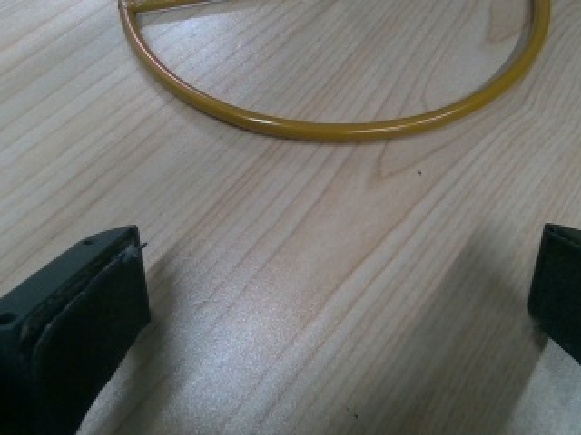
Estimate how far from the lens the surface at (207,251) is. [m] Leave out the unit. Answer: 0.103
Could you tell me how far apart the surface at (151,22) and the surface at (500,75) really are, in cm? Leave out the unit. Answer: 12.3
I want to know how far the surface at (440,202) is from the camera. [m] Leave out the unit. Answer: 0.108
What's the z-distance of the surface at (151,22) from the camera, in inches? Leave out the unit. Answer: 5.6
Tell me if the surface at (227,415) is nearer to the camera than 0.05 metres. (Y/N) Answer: N.
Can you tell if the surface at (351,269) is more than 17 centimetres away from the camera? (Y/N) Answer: N.
